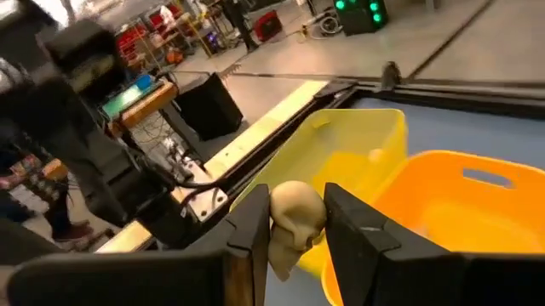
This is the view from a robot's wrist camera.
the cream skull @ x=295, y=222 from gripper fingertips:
1.6 cm
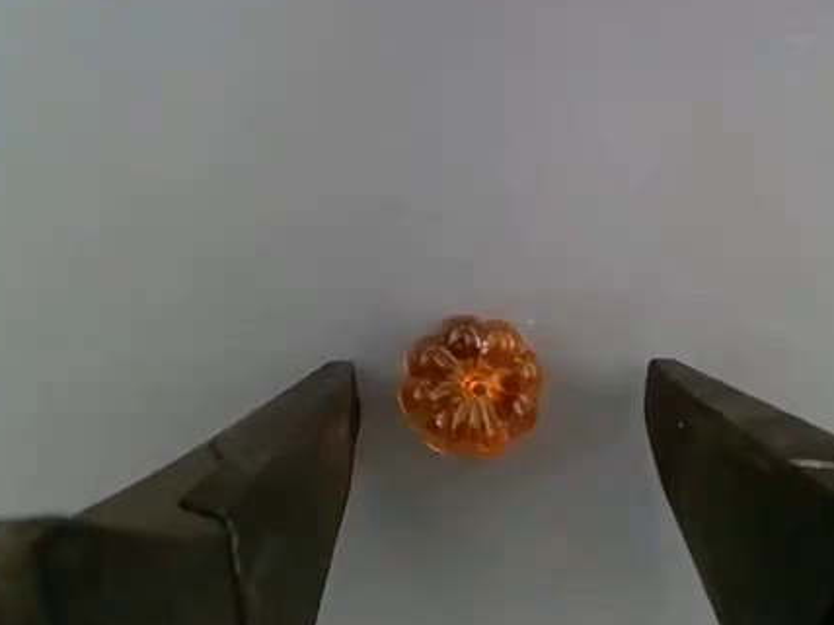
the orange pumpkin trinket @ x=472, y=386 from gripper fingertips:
0.9 cm
